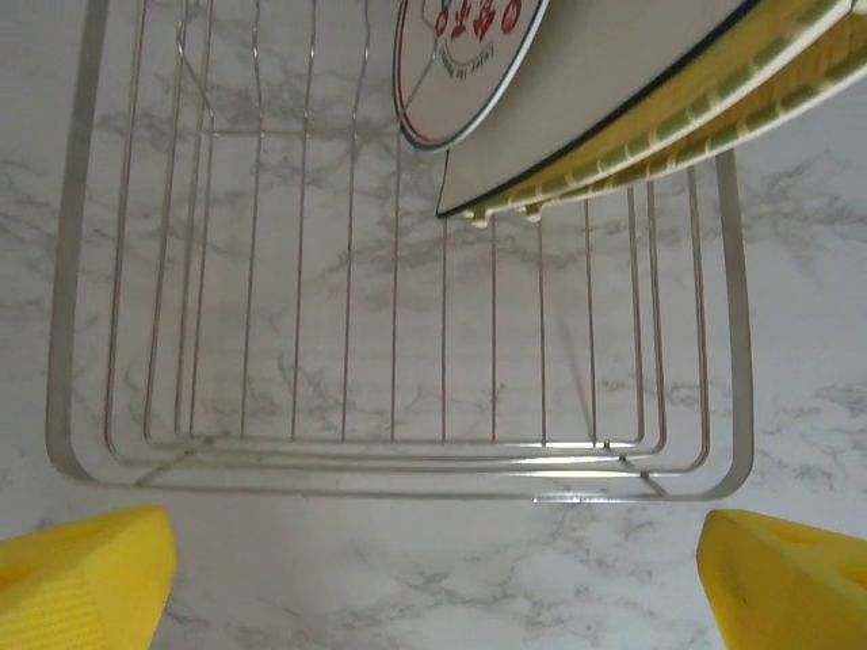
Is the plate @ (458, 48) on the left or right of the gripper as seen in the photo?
right
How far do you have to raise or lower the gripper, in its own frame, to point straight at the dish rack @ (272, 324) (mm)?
72 down
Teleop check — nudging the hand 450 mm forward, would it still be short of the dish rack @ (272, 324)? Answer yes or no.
no
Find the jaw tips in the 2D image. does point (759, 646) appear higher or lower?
lower
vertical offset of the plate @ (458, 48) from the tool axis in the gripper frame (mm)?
92 up
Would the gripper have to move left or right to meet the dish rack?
left
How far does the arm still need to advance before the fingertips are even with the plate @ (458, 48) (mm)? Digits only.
276
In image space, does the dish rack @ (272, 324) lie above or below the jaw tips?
above
